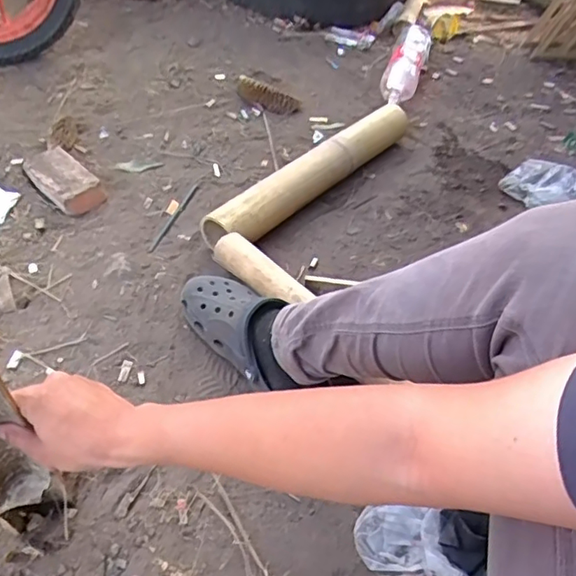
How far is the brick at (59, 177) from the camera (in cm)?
98.2
